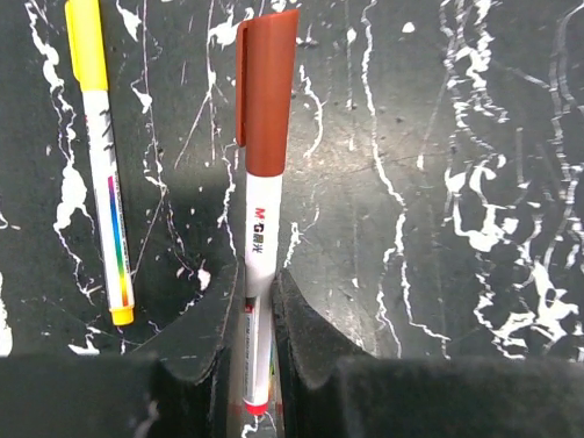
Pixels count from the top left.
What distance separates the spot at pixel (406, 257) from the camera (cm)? Around 21.5 cm
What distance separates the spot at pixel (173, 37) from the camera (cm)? Around 19.5 cm
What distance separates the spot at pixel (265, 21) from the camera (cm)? Around 10.5 cm
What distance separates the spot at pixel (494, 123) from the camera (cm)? Around 21.7 cm
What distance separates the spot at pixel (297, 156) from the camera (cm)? Around 20.6 cm
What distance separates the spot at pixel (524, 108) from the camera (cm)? Around 21.8 cm
